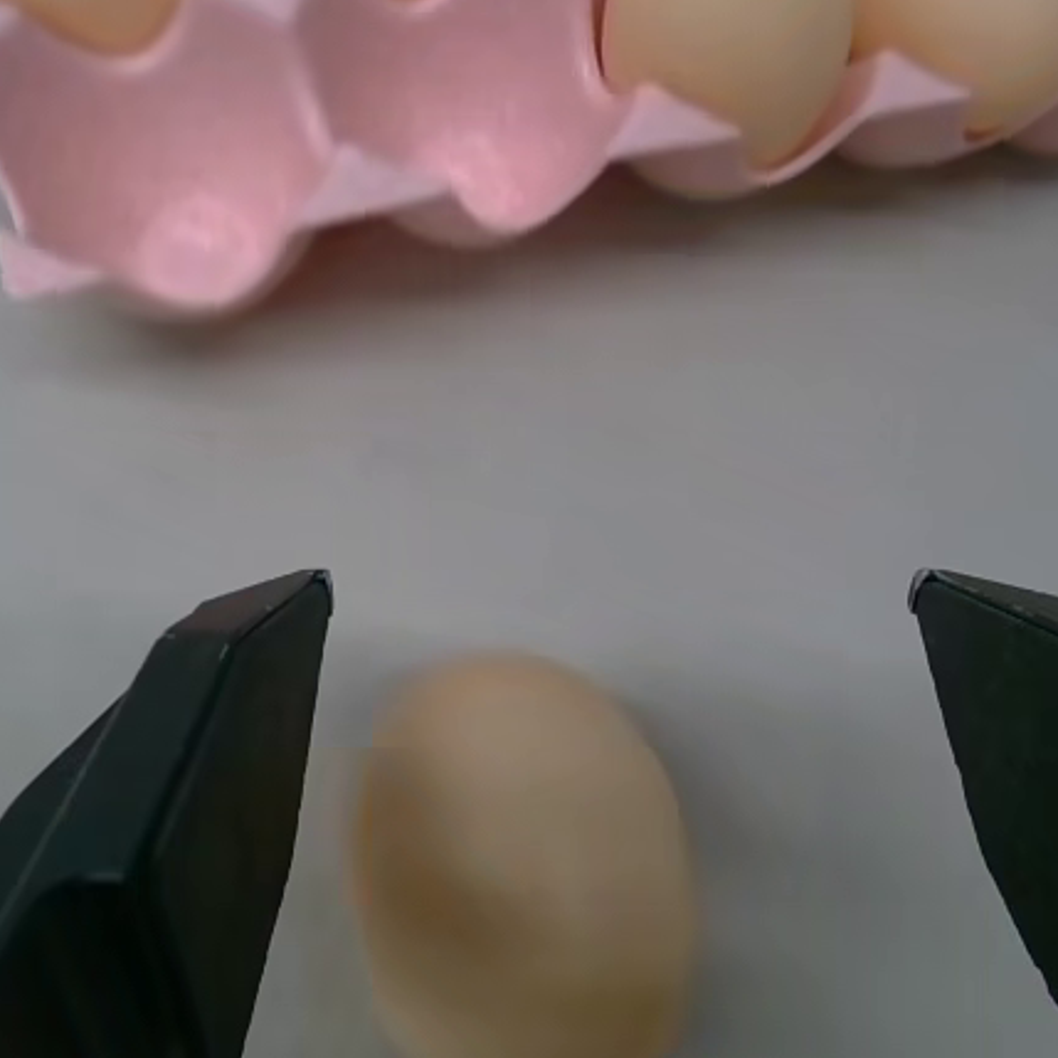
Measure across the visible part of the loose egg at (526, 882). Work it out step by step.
Physical size ~ 3.7 cm
Endpoints: (348, 882), (691, 882)
Apparent size = 691 - 348 = 343 px
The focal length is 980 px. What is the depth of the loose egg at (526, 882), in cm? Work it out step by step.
Distance from the camera = focal length * physical size / apparent size = 980 * 3.7 / 343 = 10.6 cm
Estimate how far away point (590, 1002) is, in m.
0.096
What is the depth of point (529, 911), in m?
0.096
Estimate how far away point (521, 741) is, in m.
0.101
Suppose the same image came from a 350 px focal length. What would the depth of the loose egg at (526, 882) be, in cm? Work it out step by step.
Distance from the camera = focal length * physical size / apparent size = 350 * 3.7 / 343 = 3.8 cm
